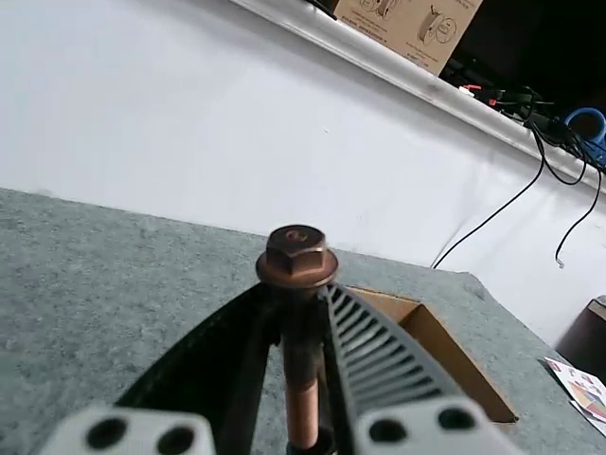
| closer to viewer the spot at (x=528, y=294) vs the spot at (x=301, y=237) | the spot at (x=301, y=237) |
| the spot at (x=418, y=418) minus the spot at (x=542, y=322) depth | -0.99 meters |
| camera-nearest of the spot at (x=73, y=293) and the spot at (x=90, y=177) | the spot at (x=73, y=293) |
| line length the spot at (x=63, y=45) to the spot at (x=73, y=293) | 0.21 meters |
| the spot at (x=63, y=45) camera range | 0.37 meters |
